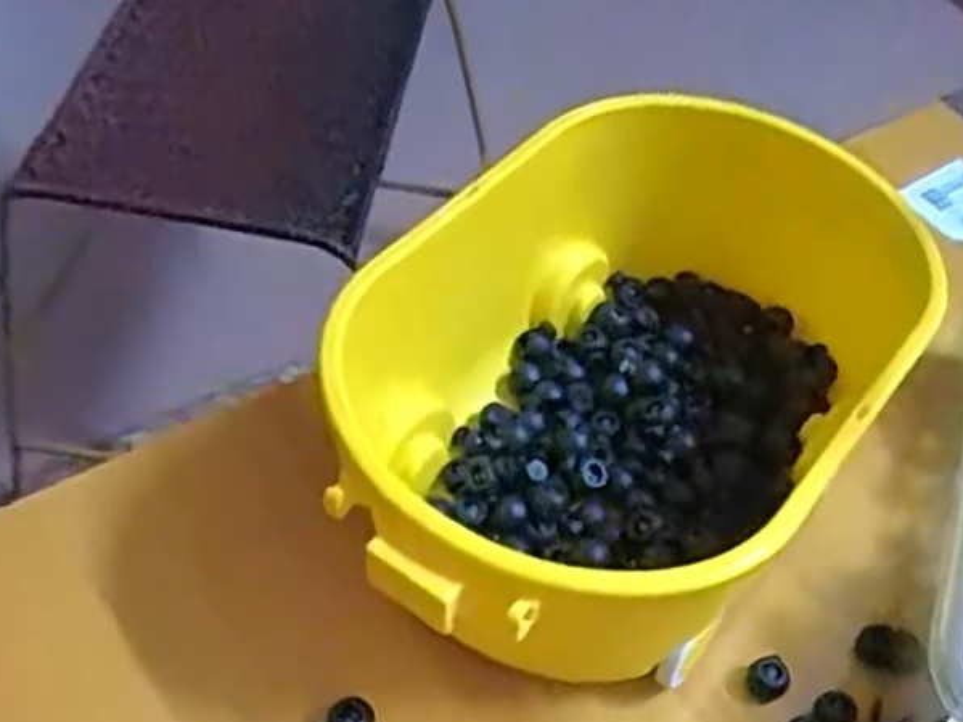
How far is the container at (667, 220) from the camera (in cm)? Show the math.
Endpoints: (784, 118), (428, 626)
True span ≈ 23.3 cm
Span in the image = √((784 - 428)² + (626 - 118)²) = 620 px
Focal length ≈ 1070 px
Distance = focal length · true span / span in the image = 1070 · 23.3 / 620 = 40.2 cm
